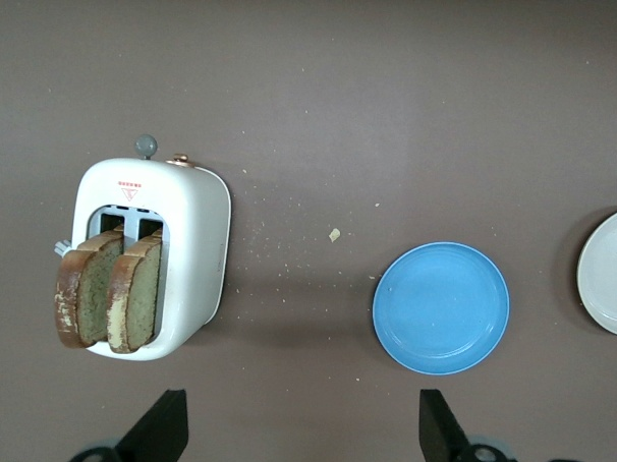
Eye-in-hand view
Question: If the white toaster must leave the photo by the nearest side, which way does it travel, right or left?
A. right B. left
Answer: B

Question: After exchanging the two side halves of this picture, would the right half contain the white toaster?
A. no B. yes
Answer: B

